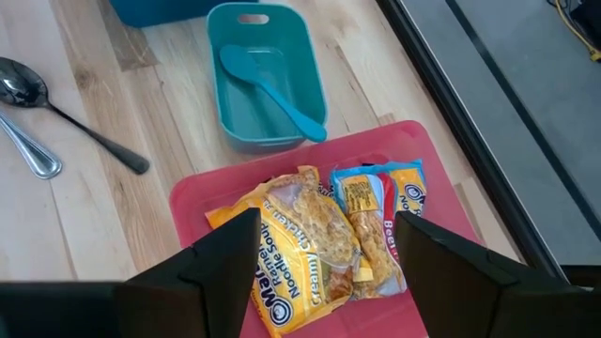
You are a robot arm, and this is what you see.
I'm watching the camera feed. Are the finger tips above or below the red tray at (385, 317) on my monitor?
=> above
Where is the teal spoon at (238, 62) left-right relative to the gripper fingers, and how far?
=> 82 millimetres to the left
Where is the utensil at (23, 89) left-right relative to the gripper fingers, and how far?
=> 267 millimetres to the left
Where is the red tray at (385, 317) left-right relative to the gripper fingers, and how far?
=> 77 millimetres to the right
